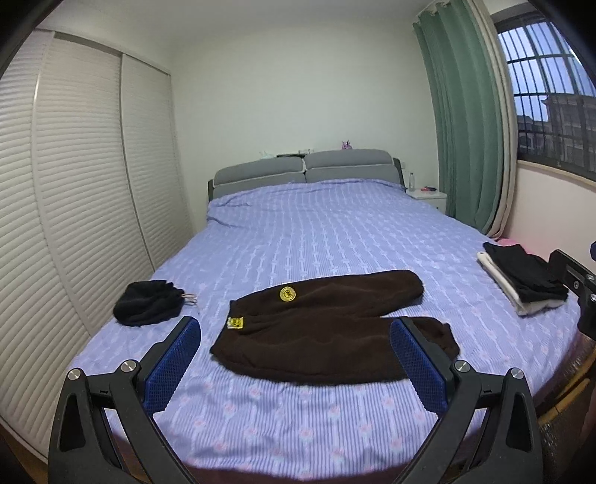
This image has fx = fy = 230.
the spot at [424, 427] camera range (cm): 26.7
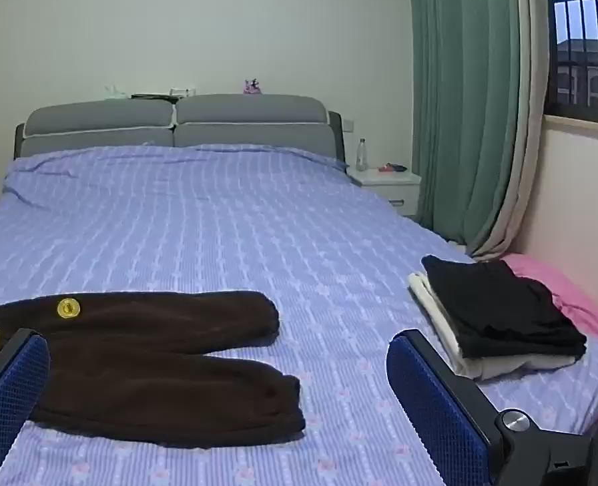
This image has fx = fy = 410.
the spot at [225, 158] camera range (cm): 197.3
